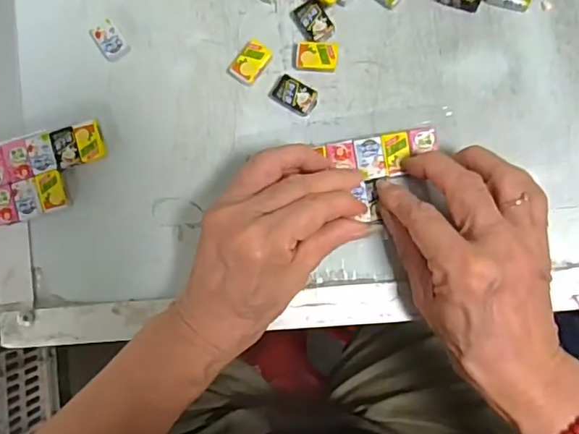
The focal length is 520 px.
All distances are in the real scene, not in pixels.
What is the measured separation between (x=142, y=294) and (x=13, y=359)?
70.3 centimetres

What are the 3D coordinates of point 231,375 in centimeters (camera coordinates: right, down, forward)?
(-5.5, 14.9, 49.1)

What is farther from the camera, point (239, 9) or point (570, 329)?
point (570, 329)

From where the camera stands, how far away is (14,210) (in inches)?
13.08

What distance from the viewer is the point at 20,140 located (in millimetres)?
336

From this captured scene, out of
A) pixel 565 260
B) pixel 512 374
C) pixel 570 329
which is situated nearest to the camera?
pixel 512 374

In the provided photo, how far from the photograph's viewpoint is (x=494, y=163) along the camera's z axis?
0.935 ft

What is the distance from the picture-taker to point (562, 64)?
12.90 inches

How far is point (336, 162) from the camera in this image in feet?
1.057

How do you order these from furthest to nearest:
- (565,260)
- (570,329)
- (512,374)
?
(570,329)
(565,260)
(512,374)

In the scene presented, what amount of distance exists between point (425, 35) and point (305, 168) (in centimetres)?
11.7

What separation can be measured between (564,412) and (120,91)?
1.041 ft

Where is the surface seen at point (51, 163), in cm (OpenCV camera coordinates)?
(-15.6, -3.5, 33.4)

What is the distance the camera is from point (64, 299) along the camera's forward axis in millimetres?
336

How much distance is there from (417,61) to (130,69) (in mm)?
187

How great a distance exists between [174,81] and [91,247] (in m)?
0.122

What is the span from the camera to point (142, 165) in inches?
13.30

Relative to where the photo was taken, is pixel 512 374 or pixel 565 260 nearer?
pixel 512 374

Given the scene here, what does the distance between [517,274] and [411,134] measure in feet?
0.342

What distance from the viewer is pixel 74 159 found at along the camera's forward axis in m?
0.333

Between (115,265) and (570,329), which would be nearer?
(115,265)

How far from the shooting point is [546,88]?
326 millimetres

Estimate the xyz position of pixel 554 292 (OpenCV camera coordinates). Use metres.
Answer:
(0.158, 0.045, 0.321)
